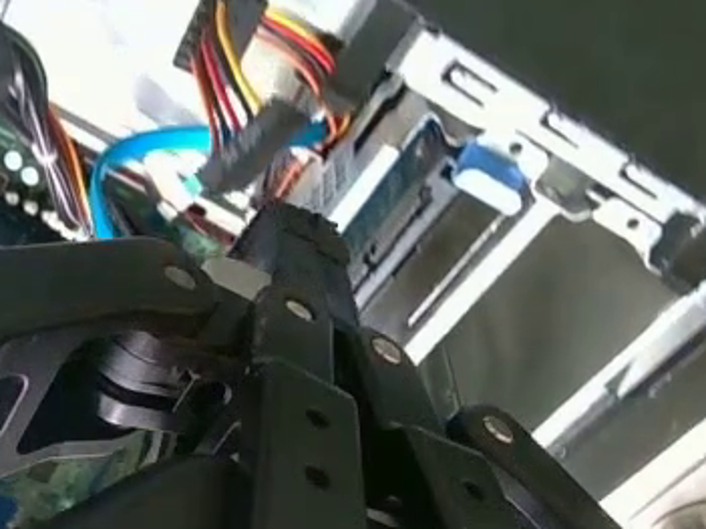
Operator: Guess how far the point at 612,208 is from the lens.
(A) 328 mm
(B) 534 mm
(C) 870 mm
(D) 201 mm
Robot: D
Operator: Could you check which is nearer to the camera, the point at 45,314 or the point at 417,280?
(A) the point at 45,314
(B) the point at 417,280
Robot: A
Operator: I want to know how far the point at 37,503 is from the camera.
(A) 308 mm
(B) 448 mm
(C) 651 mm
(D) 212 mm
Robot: B
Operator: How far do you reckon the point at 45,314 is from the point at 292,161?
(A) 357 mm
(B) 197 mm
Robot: B
